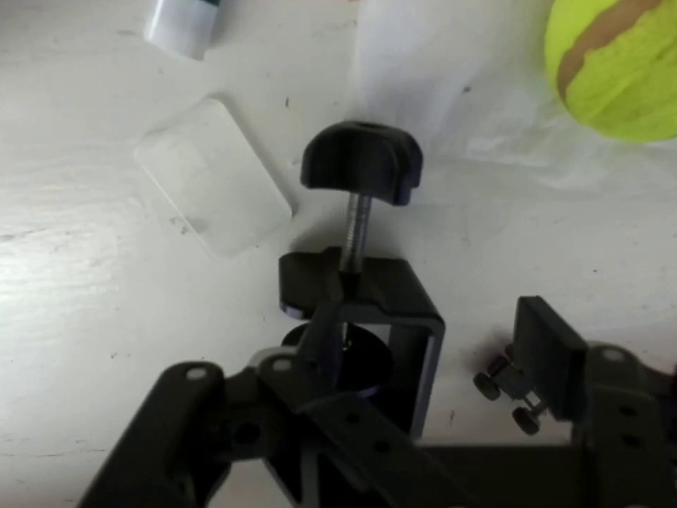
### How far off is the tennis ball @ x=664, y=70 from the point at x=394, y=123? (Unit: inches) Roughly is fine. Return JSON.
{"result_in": 3}

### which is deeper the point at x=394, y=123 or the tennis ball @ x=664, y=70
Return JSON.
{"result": "point at x=394, y=123"}

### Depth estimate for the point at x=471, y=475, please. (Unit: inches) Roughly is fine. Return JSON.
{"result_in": 3}

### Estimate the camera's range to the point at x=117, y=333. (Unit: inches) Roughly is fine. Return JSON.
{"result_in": 8}

